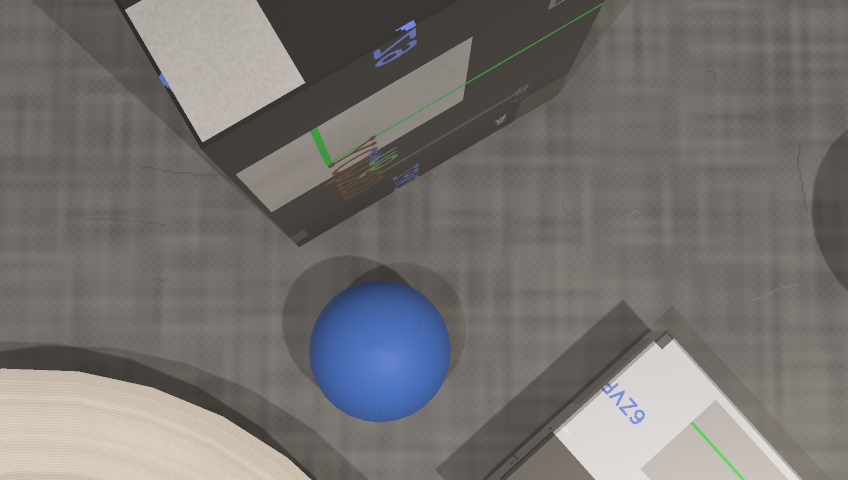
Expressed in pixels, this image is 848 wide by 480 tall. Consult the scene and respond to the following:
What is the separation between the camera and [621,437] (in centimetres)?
34.9

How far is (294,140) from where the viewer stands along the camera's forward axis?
245 millimetres

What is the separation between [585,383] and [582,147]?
0.232 feet

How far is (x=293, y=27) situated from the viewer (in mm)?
214

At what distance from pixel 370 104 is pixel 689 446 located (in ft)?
0.497

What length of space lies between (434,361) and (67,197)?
0.125 meters

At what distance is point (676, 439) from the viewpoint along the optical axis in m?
0.349

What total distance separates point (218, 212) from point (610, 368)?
0.411 feet

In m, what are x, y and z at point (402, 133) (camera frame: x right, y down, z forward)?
(-0.005, -0.025, 0.302)

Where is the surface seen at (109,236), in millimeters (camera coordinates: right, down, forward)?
(-94, -1, 384)

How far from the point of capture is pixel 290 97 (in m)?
0.214

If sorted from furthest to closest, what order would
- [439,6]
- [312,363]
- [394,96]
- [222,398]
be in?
[222,398] > [312,363] > [394,96] > [439,6]

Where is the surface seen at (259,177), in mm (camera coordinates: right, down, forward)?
(-33, -13, 259)

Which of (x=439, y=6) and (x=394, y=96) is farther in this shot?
(x=394, y=96)

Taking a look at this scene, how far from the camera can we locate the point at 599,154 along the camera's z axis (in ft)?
1.268

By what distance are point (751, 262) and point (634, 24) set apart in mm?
80

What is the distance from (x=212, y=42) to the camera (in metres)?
0.214

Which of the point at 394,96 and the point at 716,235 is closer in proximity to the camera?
the point at 394,96

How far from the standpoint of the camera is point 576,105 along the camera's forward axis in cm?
38.8

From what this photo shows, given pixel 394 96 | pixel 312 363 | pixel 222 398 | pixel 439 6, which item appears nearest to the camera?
pixel 439 6

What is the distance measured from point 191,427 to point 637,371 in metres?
0.124

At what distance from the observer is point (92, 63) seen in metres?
0.389

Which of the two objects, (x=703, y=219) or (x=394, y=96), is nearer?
(x=394, y=96)
